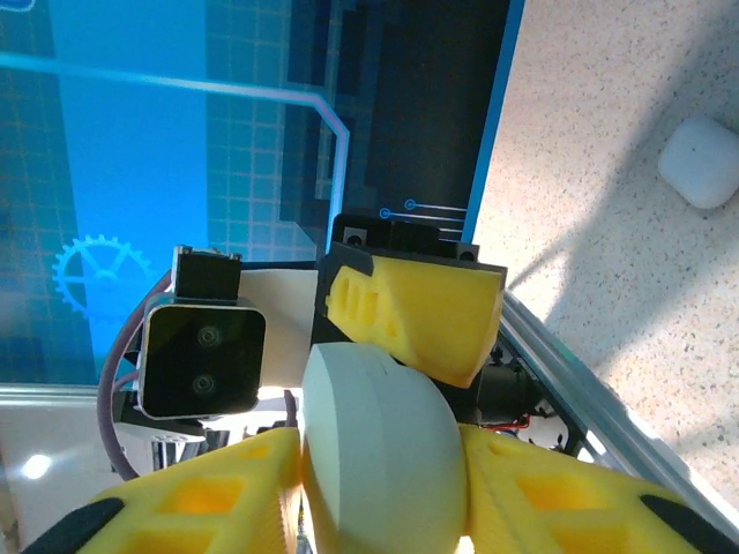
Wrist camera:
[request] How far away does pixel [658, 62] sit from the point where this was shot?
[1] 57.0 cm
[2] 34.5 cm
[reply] 2
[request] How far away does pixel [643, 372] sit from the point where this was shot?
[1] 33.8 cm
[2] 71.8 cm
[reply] 1
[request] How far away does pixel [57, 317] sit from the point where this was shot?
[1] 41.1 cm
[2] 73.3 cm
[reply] 2
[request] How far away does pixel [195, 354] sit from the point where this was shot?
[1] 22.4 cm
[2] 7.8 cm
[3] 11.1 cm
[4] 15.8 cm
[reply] 4
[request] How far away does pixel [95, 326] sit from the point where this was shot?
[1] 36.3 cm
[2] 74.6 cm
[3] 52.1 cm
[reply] 2
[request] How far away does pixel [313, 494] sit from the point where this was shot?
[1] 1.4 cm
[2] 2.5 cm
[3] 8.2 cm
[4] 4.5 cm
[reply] 3
